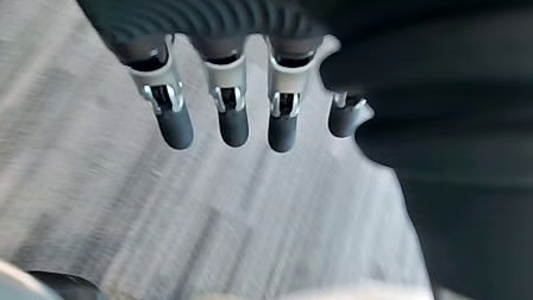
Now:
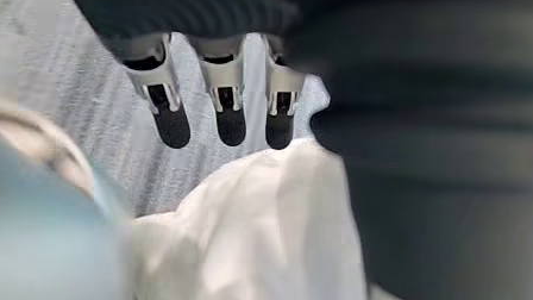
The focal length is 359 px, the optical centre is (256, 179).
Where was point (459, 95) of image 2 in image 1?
on the gripper
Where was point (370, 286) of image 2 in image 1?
on the gripper
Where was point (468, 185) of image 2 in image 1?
on the gripper
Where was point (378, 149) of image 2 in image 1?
on the gripper
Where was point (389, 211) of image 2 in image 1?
on the gripper
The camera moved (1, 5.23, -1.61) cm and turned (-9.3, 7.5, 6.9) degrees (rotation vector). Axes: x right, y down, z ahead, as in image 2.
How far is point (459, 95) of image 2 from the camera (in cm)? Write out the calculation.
Same point in image 1: it moves with the camera, so can't triangulate
Estimated depth ≈ 5.4 cm
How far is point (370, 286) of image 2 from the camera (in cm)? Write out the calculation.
Same point in image 1: it moves with the camera, so can't triangulate
Estimated depth ≈ 7.8 cm
